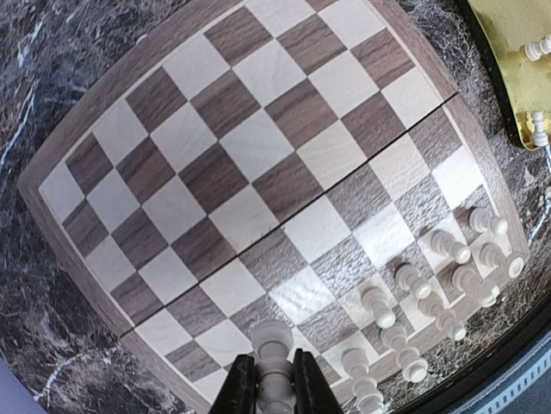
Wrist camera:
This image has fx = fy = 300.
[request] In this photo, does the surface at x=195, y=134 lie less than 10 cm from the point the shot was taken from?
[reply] No
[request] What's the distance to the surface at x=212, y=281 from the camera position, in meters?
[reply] 0.172
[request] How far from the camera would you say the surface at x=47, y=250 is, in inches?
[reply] 8.0
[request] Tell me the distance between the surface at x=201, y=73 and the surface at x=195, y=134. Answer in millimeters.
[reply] 36
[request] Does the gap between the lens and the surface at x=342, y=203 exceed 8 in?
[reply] No
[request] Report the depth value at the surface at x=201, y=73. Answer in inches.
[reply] 6.1
